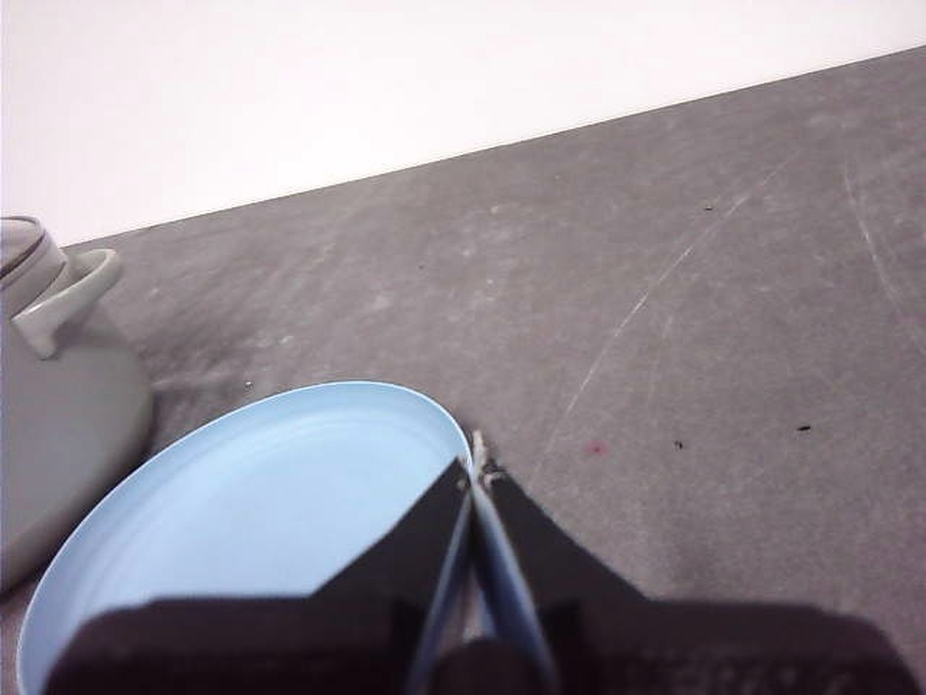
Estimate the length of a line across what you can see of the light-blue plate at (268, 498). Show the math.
Actual size ≈ 19.6 cm
Opposite edges: (36, 590), (460, 430)
Size in the image = √((460 − 36)² + (590 − 430)²) = 453 px
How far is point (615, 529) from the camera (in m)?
0.27
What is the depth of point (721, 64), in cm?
68.7
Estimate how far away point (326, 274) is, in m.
0.57
